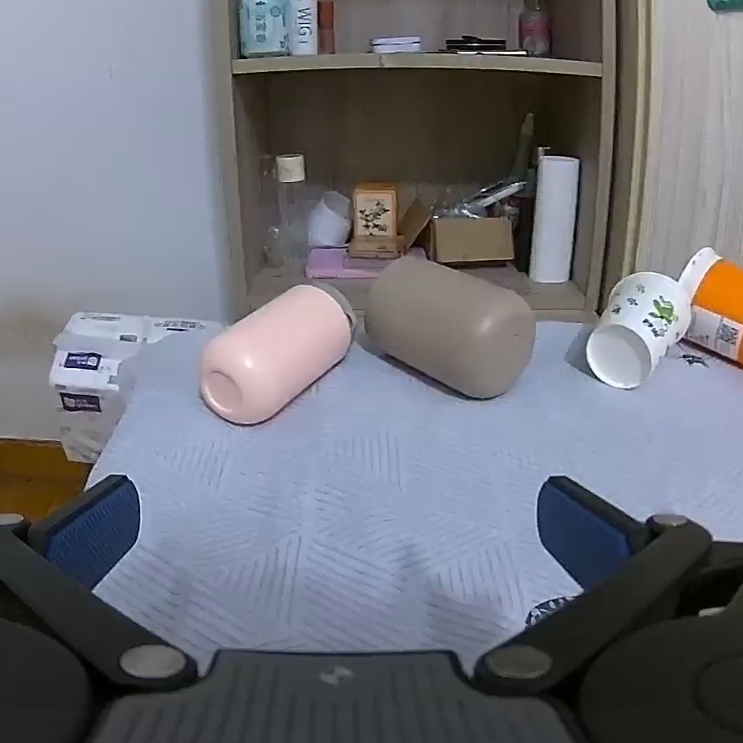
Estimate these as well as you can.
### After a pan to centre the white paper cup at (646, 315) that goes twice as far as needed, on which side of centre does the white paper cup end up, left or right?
left

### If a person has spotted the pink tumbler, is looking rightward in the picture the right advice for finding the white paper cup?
yes

